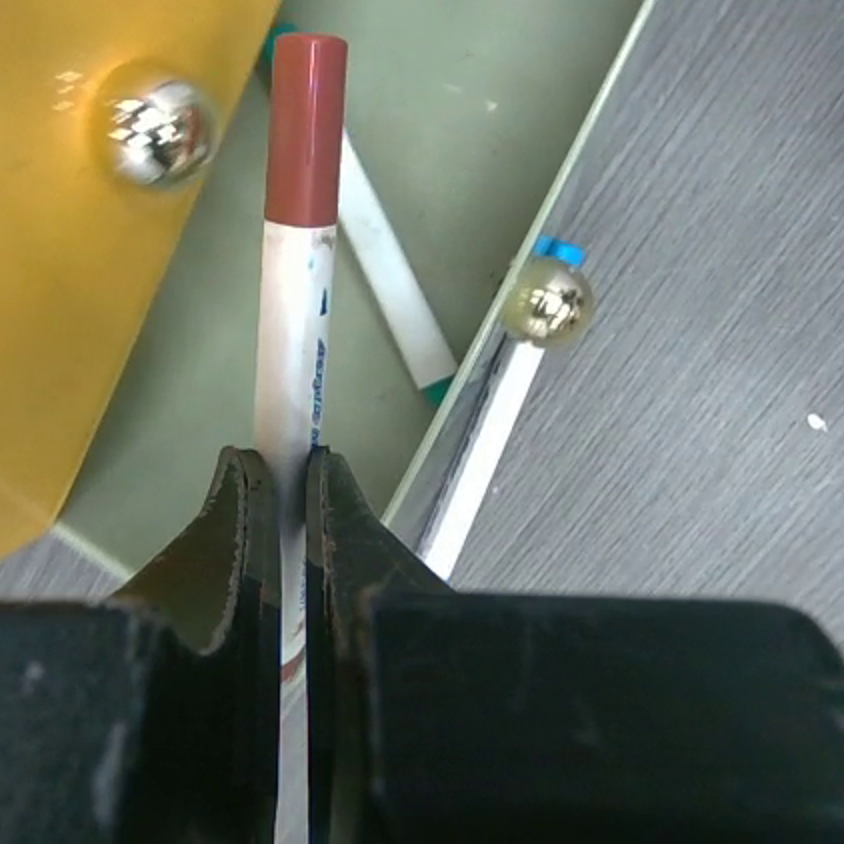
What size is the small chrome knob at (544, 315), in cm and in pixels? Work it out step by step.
Physical span ≈ 2.0 cm
Edge pixels: (531, 341), (570, 269)
Span in the image = √((570 - 531)² + (341 - 269)²) = 82 px
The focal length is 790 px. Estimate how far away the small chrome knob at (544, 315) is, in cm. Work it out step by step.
Depth = focal length · physical span / span in the image = 790 · 2.0 / 82 = 19.3 cm
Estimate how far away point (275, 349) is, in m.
0.131
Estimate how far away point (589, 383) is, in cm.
24.9
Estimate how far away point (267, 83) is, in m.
0.248
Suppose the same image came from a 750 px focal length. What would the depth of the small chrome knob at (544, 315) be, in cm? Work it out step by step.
Depth = focal length · physical span / span in the image = 750 · 2.0 / 82 = 18.3 cm
